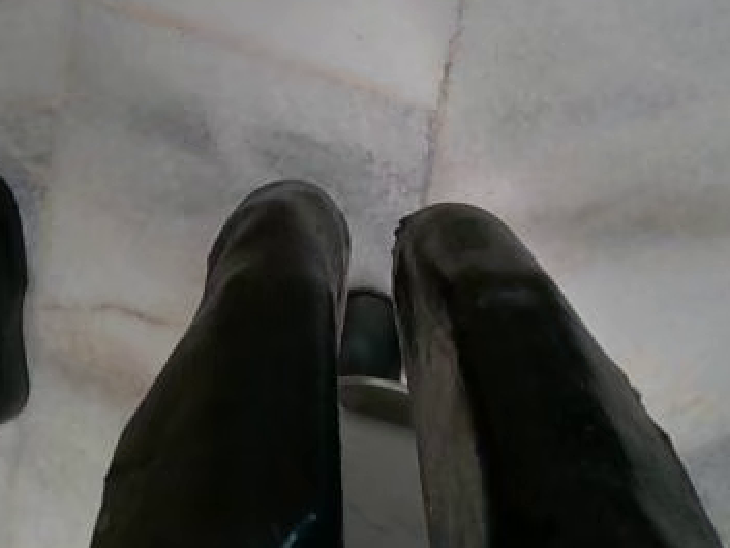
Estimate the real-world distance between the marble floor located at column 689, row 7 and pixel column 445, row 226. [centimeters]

62.1 cm

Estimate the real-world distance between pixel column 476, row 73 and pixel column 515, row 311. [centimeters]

58.3 cm

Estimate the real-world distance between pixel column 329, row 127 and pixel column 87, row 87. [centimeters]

18.9 cm

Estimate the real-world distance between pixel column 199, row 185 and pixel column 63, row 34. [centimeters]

15.7 cm

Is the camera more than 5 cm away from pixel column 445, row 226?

Yes

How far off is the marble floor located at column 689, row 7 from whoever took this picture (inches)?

24.7 in

